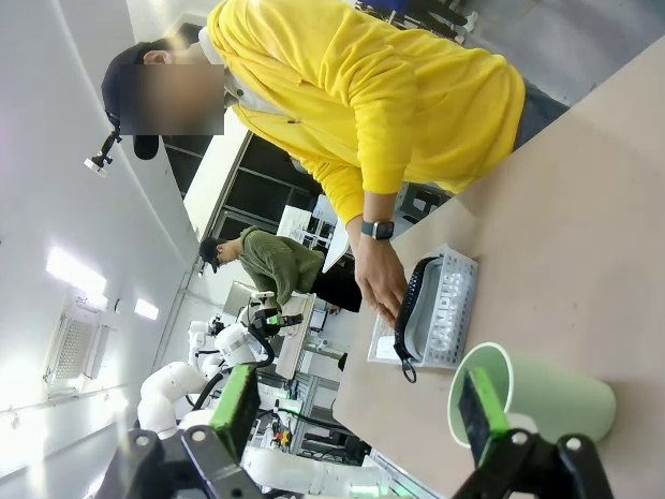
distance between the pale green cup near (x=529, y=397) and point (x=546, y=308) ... 28.9 centimeters
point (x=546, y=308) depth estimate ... 48.4 centimeters
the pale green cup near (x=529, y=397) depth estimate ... 24.2 centimeters
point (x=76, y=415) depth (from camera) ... 356.8 centimeters
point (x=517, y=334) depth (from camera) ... 54.1 centimeters
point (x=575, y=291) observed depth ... 42.9 centimeters
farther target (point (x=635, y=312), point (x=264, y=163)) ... point (x=264, y=163)
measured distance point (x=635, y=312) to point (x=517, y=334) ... 24.0 centimeters
